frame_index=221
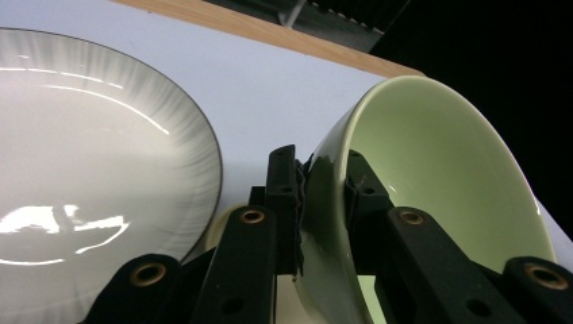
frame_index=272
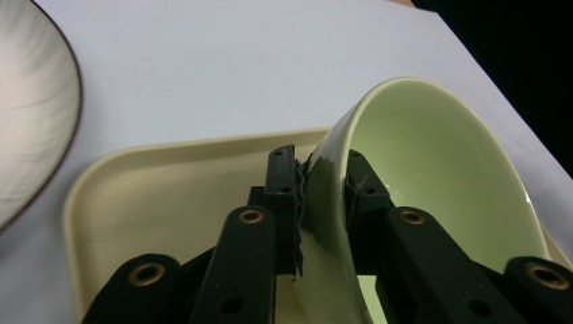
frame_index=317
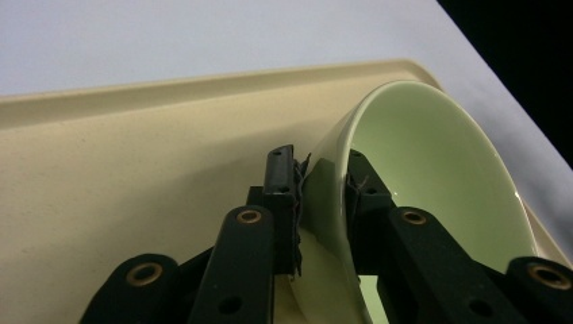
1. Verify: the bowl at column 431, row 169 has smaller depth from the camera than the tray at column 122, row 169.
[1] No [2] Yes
[1]
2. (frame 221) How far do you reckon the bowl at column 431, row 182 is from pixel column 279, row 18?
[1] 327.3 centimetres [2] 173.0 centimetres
[2]
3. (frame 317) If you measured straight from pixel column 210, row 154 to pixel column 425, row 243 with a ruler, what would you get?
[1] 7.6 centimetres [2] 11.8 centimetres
[2]
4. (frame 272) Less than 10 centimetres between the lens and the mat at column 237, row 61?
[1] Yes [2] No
[2]
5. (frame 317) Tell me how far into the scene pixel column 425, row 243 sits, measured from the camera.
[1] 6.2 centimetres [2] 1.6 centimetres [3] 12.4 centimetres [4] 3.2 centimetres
[1]
